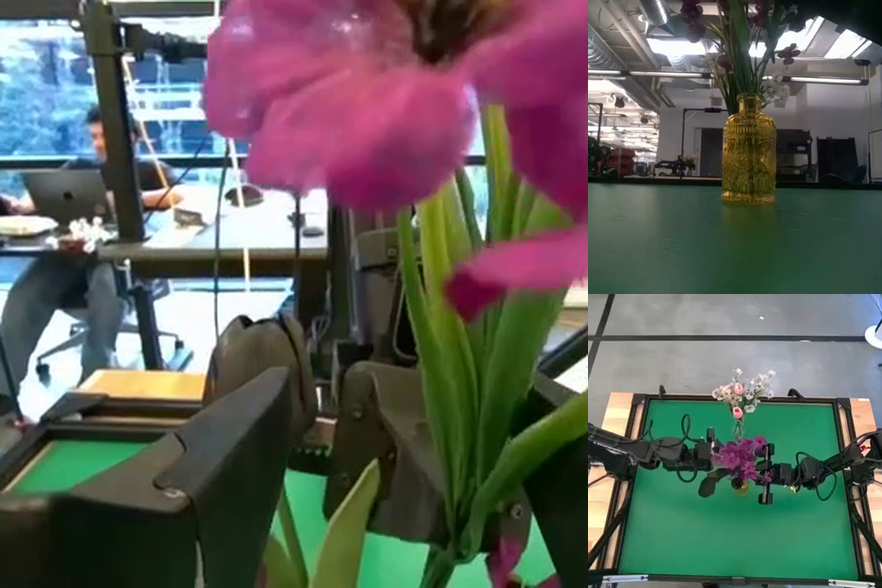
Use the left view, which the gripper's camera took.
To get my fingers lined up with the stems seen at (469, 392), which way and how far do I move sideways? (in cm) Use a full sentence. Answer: Lining my fingers up with the stems seen at (469, 392) takes a sideways move of 1.3 centimeters to the right.
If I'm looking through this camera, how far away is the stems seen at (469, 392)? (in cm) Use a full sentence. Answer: The scene depth at the stems seen at (469, 392) is 10.6 centimeters.
